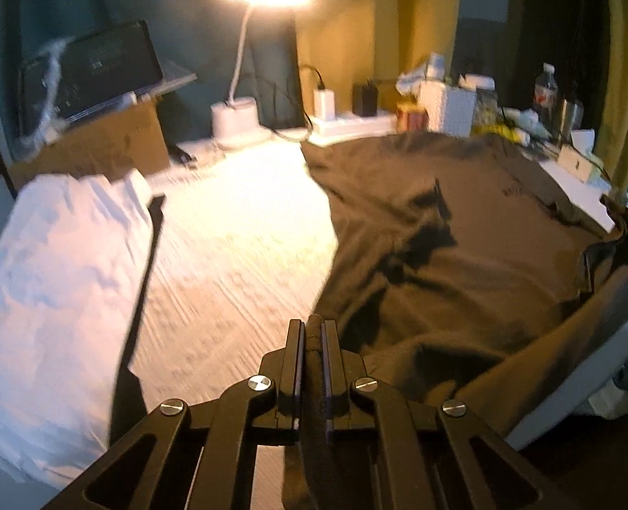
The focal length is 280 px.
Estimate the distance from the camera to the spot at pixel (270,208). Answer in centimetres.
31.6 cm
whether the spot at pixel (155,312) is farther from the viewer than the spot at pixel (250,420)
yes
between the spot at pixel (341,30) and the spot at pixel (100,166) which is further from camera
the spot at pixel (341,30)
